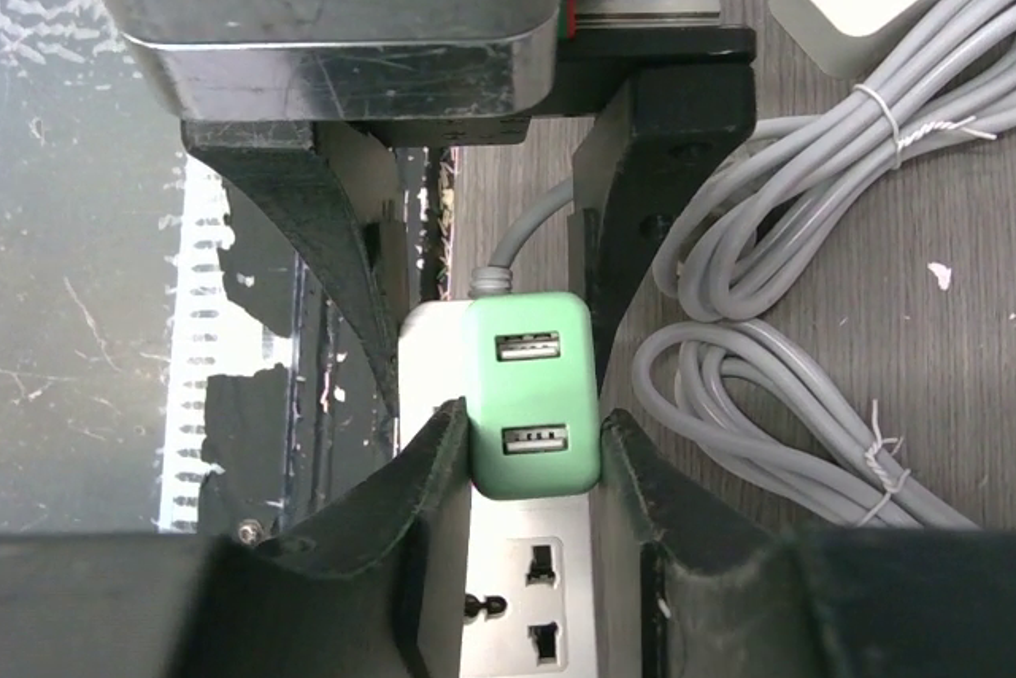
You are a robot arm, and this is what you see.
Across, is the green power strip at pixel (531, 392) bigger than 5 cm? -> no
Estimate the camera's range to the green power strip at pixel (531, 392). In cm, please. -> ~13.3 cm
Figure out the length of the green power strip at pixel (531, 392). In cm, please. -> ~4.0 cm
